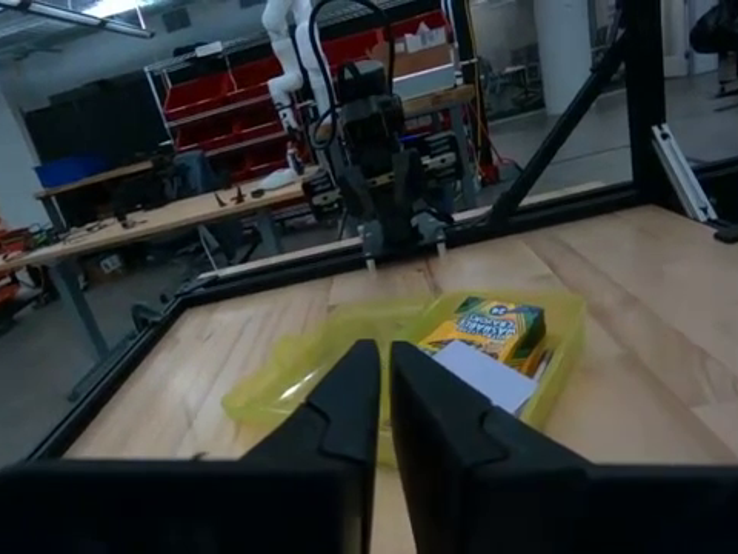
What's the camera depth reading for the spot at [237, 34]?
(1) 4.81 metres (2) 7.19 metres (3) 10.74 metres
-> 1
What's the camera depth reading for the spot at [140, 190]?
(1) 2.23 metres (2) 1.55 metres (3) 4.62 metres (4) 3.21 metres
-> 4
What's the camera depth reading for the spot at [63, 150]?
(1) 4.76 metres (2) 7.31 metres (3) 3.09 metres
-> 1
